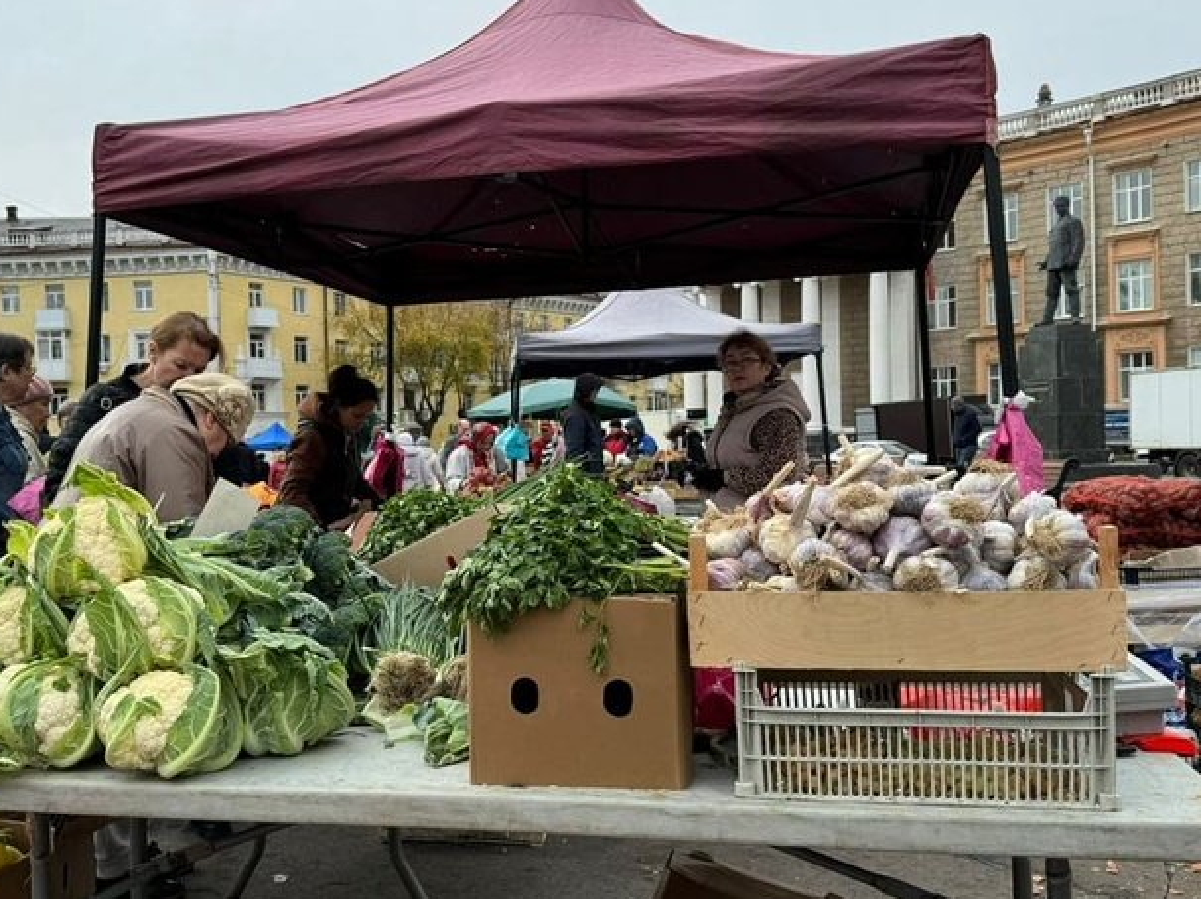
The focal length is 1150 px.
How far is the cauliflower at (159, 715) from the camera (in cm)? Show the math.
Edge pixels: (95, 721), (240, 722)
Physical size ≈ 28.3 cm
Apparent size = √((240 - 95)² + (722 - 721)²) = 145 px
Distance = focal length · physical size / apparent size = 1150 · 28.3 / 145 = 224.4 cm
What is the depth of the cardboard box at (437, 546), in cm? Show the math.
Edge pixels: (374, 571), (495, 509)
Physical size ≈ 39.8 cm
Apparent size = √((495 - 374)² + (571 - 509)²) = 136 px
Distance = focal length · physical size / apparent size = 1150 · 39.8 / 136 = 336.5 cm
